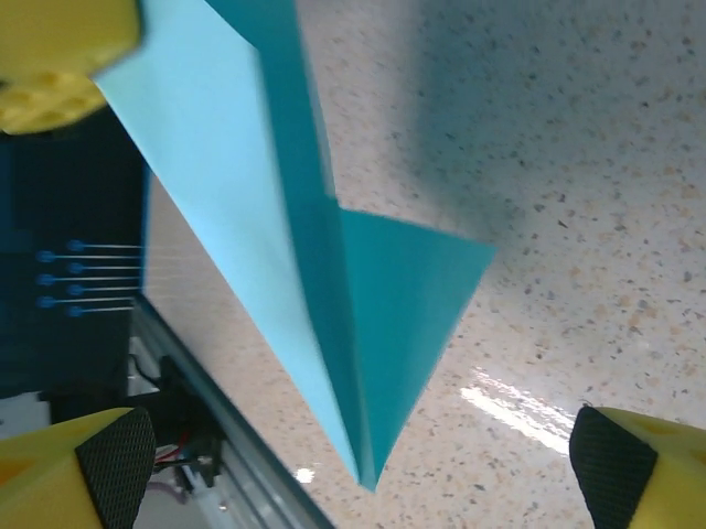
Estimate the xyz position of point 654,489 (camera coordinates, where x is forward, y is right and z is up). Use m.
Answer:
(0.068, 0.048, -0.035)

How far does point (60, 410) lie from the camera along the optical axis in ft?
1.35

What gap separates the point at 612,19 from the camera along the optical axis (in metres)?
0.15

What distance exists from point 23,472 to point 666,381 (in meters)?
0.17

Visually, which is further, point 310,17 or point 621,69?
point 310,17

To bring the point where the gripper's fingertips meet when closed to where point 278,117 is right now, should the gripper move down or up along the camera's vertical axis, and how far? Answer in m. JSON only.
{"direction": "up", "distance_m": 0.071}

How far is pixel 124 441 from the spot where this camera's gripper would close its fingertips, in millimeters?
48

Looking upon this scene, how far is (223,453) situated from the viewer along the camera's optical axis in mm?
442

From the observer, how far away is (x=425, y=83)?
0.735ft

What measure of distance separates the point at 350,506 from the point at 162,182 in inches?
9.50

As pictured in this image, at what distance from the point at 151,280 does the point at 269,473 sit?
40.8 cm

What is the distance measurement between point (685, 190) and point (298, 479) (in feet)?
1.00

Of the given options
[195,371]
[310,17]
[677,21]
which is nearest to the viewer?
[677,21]

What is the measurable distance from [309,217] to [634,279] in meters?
0.12

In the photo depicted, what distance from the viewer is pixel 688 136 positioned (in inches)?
5.42

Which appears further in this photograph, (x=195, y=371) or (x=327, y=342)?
(x=195, y=371)

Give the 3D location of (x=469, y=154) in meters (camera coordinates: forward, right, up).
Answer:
(0.204, 0.054, 0.054)

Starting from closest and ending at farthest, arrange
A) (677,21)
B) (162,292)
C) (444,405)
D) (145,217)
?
1. (677,21)
2. (444,405)
3. (162,292)
4. (145,217)

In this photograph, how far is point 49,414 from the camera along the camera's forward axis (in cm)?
40.4

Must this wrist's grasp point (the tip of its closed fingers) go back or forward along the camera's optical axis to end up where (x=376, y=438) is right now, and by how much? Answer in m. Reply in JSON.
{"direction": "forward", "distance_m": 0.043}

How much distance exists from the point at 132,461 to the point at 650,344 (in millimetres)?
159

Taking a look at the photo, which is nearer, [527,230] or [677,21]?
[677,21]

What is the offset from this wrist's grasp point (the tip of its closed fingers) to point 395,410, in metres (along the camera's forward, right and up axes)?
(0.046, 0.012, -0.011)

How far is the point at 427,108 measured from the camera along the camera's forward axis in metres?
0.22

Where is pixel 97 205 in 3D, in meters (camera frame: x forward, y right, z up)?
(0.685, -0.411, 0.102)

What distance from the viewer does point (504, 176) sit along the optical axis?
0.19 m

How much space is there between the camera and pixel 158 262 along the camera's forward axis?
2.058 feet
